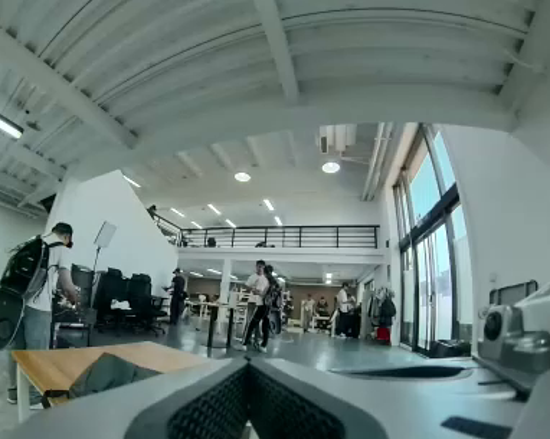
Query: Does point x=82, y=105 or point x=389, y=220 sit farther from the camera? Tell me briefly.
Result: My answer is point x=389, y=220.
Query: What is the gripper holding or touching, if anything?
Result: Nothing that can be seen
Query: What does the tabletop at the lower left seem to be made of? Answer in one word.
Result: Wood
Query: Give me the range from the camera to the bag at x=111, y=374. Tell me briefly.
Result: About 0.53 meters from the camera.
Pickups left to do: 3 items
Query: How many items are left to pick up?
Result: There are 3 items left to pick up.
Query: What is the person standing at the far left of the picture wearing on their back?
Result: A dark backpack
